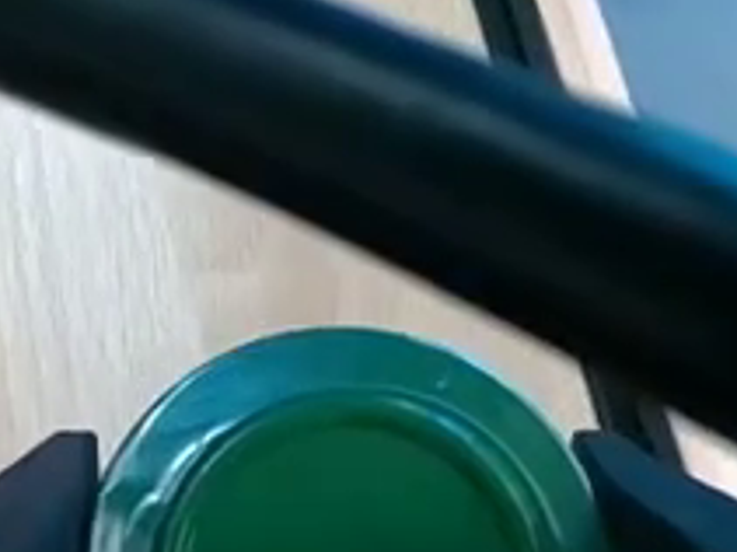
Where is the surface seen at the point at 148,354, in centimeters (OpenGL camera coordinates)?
(-4.4, -1.6, -22.0)

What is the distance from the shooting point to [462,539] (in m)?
0.089

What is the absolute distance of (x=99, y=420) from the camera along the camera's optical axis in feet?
0.703

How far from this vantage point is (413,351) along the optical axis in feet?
0.310

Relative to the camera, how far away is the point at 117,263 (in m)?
0.224

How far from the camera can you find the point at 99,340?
0.219m

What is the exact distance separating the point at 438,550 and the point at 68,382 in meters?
0.143

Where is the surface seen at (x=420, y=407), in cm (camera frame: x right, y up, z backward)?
(0.4, -1.0, -9.1)

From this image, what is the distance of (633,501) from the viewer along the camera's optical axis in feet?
0.301

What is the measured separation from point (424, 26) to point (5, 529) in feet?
0.617

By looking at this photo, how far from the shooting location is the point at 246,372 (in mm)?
93

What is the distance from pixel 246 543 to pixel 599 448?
0.112 ft

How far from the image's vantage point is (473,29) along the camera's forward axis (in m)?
0.249

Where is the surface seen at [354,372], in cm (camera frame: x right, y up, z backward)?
(-0.1, -0.8, -9.3)

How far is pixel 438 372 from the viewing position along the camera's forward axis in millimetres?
94
